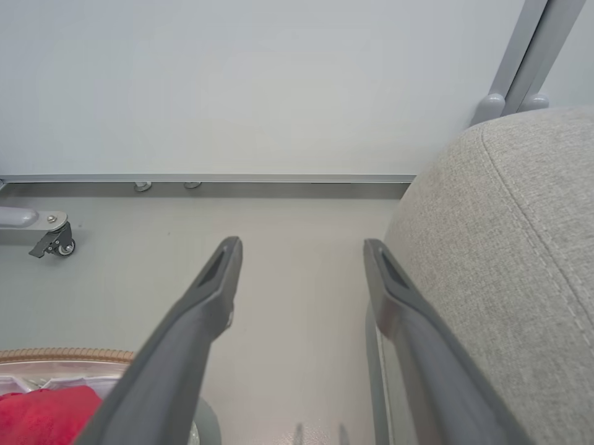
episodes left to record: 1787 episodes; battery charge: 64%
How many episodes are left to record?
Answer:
There are 1787 episodes left to record.
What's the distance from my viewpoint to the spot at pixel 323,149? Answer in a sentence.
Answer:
Its depth is about 542 mm.
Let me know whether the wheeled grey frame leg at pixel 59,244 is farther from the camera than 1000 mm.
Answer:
No
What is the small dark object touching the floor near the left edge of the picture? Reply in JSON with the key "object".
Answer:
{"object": "caster wheel"}
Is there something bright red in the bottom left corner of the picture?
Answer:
Yes, there is something bright red in the bottom left corner.
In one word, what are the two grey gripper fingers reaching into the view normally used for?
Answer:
Grasping
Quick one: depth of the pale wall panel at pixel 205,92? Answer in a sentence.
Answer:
Its depth is about 472 mm.
